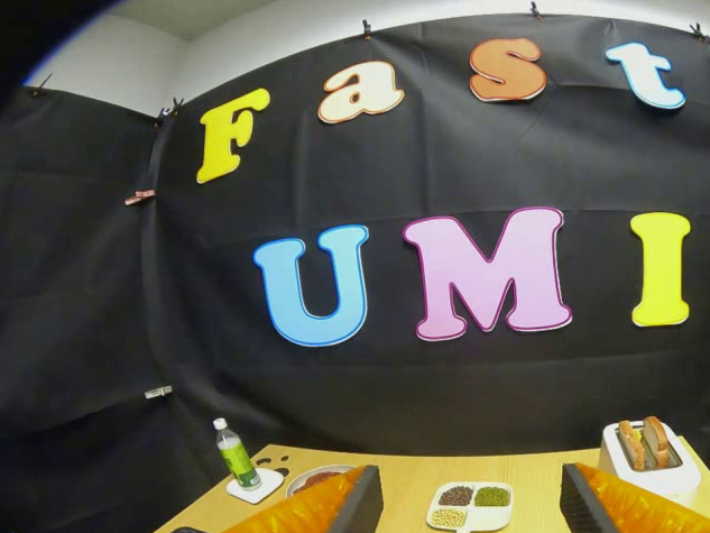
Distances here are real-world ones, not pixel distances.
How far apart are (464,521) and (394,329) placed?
0.517 m

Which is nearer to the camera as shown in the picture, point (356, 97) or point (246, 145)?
point (356, 97)

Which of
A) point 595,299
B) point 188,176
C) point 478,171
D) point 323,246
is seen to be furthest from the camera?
point 188,176

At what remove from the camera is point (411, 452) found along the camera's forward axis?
834 mm

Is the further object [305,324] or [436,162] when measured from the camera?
[305,324]

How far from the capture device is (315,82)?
1010 mm

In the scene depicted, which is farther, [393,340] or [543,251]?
[393,340]

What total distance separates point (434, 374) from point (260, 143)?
35.84 inches

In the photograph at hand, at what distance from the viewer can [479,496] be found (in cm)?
53.0

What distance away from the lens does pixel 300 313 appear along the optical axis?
3.152ft

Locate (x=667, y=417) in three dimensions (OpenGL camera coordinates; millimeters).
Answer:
(754, -414, -585)

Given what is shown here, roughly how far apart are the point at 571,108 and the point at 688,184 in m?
0.368

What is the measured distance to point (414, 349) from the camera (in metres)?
0.840

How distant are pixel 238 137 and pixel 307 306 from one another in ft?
2.225

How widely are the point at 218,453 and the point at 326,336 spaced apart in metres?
0.679

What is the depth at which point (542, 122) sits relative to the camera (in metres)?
0.760

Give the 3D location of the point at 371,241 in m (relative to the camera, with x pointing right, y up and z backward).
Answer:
(0.039, 0.068, -0.893)

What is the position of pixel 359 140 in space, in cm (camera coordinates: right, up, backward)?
(-1.0, 37.9, -92.9)

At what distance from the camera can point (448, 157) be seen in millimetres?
838

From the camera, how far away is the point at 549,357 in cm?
71.9

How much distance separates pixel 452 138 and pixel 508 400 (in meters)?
0.742

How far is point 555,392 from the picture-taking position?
2.316 ft

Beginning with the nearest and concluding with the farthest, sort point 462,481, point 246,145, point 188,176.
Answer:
1. point 462,481
2. point 246,145
3. point 188,176
